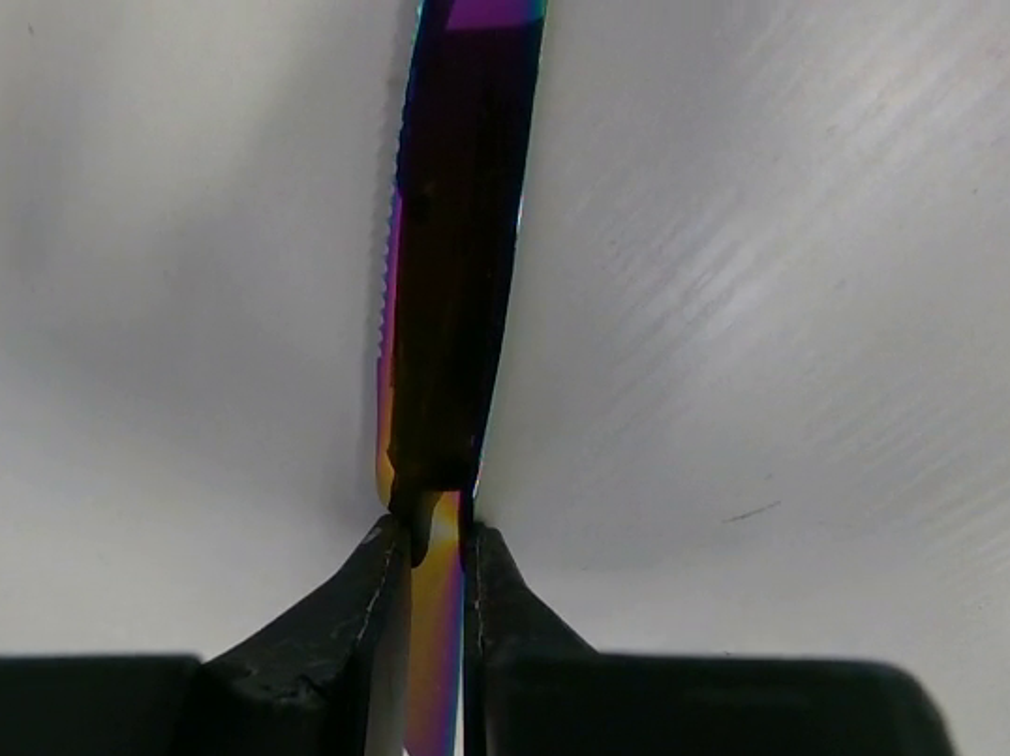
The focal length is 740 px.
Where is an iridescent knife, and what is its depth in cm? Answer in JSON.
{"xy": [474, 75], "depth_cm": 9.4}
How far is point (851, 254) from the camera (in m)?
0.109
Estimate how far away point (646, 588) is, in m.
0.160
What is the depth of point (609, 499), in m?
0.144
